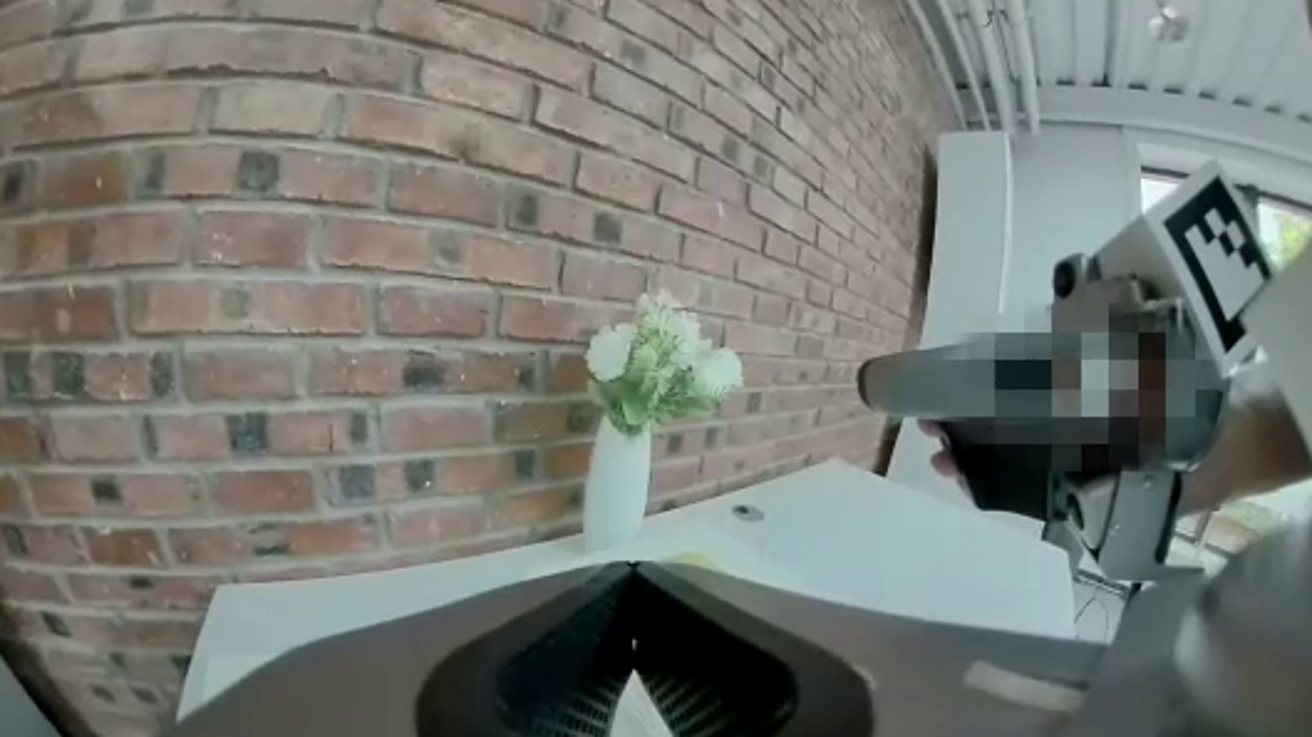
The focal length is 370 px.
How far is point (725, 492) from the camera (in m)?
0.713
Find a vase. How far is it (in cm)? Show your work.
Pixel: (621, 460)
Edge pixels: (586, 482), (645, 492)
Span in the image = √((645 - 586)² + (492 - 482)²) = 60 px
Real span ≈ 7.0 cm
Distance from the camera = focal length · real span / span in the image = 370 · 7.0 / 60 = 43.2 cm
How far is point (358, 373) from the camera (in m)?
0.306
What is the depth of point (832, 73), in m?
0.644
